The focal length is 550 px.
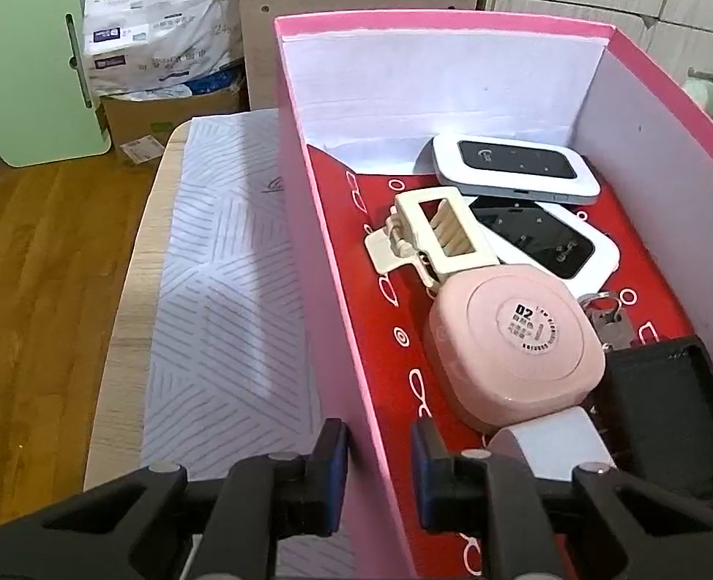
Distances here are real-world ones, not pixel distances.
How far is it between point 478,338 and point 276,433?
96 mm

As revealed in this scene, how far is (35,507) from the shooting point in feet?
2.786

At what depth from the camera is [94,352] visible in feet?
3.462

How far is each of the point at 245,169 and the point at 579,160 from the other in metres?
0.210

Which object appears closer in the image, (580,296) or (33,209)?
(580,296)

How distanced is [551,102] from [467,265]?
6.01 inches

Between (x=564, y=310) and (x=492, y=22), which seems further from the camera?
(x=492, y=22)

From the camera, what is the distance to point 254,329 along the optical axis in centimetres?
26.4

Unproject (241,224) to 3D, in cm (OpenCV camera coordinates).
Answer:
(-6.6, -3.7, 30.6)

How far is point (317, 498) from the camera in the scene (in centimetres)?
9.2

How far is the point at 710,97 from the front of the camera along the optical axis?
966 millimetres

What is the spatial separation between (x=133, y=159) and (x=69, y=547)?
1409mm

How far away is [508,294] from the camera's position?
0.239 meters

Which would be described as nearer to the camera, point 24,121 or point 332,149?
point 332,149

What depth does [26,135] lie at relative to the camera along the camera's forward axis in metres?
1.320

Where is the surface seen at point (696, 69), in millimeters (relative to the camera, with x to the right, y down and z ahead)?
(785, -521, 1020)

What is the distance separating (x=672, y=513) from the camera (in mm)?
70

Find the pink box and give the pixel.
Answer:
[334, 305]
